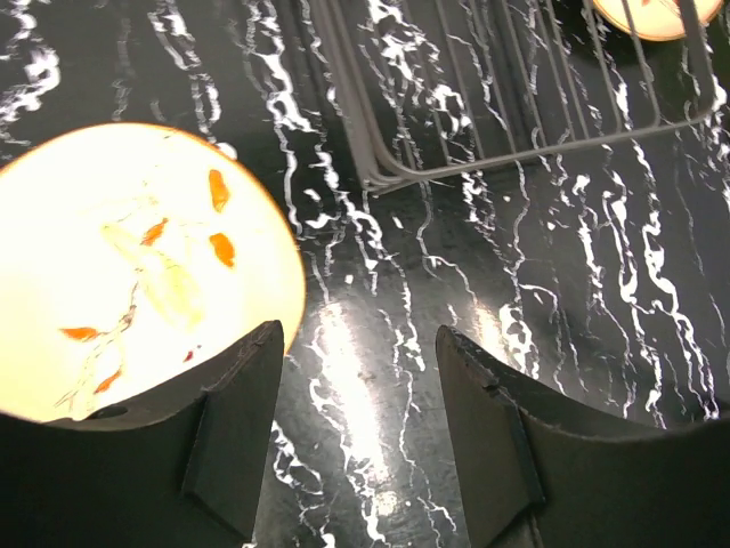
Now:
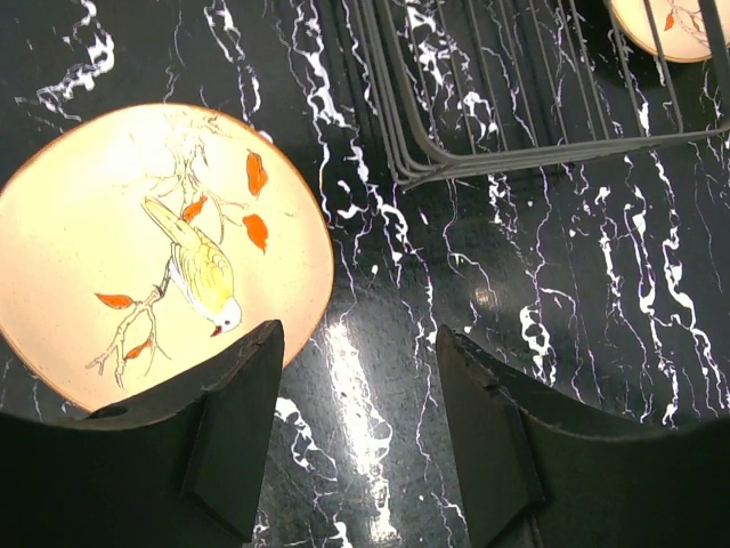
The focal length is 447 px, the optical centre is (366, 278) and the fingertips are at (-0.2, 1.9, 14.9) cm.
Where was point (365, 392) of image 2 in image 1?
[345, 404]
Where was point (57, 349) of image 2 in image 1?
[23, 390]
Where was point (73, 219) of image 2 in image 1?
[28, 253]
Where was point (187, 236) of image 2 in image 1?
[151, 261]
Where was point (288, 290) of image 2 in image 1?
[259, 308]
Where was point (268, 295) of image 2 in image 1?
[240, 314]
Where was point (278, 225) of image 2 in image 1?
[245, 242]
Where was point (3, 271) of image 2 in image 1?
out of view
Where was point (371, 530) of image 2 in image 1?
[359, 539]
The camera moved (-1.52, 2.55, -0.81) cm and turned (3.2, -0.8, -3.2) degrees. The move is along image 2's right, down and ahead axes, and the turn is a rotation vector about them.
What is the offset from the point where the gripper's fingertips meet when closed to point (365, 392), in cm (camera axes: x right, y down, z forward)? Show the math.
In image 1: (345, 404)
Lens distortion: small
With the camera's turn undone = (345, 404) rotated by (-3.2, 0.8, 3.2) degrees = (343, 430)
Disparity in y = 430 - 392 = 38 px
Pixels from centre = 430 - 278 = 152 px
Depth = (focal length * move down - pixels from centre * move ahead) / disparity = (447 * 2.55 - 152 * (-0.81)) / 38 = (1139.85 - (-123.12)) / 38 = 1262.97 / 38 = 33.2 cm
Right of the camera = (x - centre x) * depth / focal length = (365 - 366) * 33.2 / 447 = -0.1 cm
Down from the camera = (y - centre y) * depth / focal length = (392 - 278) * 33.2 / 447 = 8.5 cm
Offset = (right, down, depth) - fingertips = (-0.1, 8.5, 33.2) - (-0.2, 1.9, 14.9) = (0.1, 6.6, 18.3) cm
Between the fingers? no
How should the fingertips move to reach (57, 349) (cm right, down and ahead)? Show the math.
In image 1: (23, 390)
Lens distortion: small
With the camera's turn undone = (23, 390) rotated by (-3.2, 0.8, 3.2) degrees = (22, 396)
Disparity in y = 396 - 349 = 47 px
Pixels from centre = 396 - 278 = 118 px
Depth = (focal length * move down - pixels from centre * move ahead) / disparity = (447 * 2.55 - 118 * (-0.81)) / 47 = (1139.85 - (-95.58)) / 47 = 1235.43 / 47 = 26.3 cm
Right of the camera: about -18.4 cm
Down from the camera: about 4.3 cm
Offset = (right, down, depth) - fingertips = (-18.4, 4.3, 26.3) - (-0.2, 1.9, 14.9) = (-18.2, 2.4, 11.4) cm
Between the fingers? no
